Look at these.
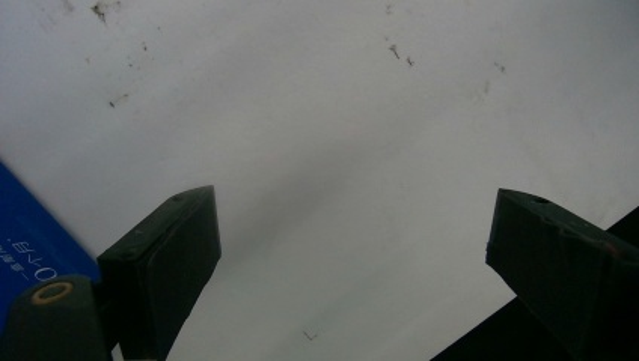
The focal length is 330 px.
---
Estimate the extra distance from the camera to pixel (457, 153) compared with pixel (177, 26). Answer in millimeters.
25 mm
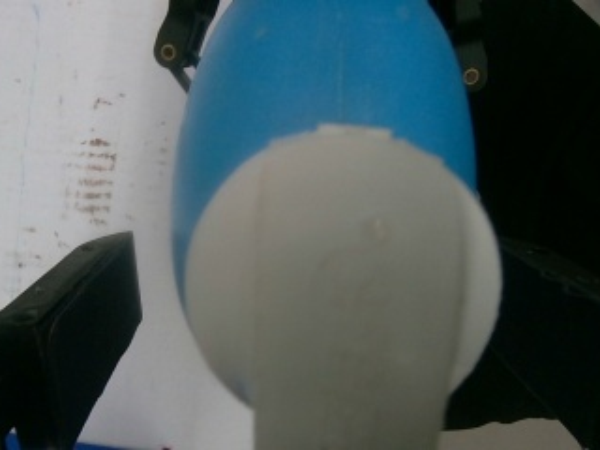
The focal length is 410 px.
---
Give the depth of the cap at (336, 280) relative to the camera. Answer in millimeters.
49 mm
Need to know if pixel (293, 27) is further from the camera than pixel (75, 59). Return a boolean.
False
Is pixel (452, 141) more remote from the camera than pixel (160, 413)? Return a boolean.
False
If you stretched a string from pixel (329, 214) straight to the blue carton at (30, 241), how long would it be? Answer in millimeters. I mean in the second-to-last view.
136 mm
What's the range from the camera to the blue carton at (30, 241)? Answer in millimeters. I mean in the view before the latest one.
140 mm
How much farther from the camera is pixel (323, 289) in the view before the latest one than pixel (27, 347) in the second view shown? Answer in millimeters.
115 mm
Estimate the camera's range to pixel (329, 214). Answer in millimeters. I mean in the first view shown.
178 mm
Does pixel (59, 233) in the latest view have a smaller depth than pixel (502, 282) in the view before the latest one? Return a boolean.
False
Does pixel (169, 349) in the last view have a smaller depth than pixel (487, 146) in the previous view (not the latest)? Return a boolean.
False
